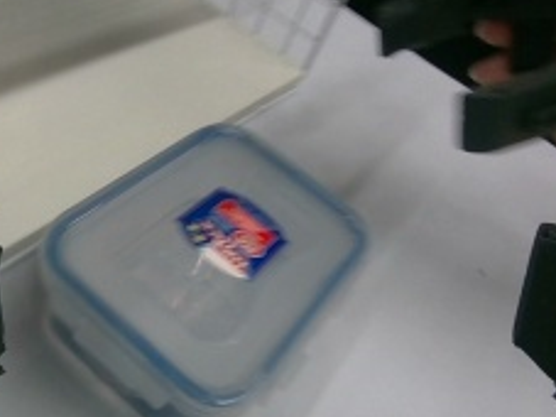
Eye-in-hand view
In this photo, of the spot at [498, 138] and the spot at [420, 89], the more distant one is the spot at [420, 89].
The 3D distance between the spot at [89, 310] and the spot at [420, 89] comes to three hundred seventy-eight millimetres.
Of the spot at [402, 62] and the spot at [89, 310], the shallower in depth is the spot at [89, 310].
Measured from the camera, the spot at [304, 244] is two hundred twenty millimetres away.
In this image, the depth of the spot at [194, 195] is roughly two hundred fourteen millimetres.
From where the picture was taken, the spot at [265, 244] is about two hundred ten millimetres away.
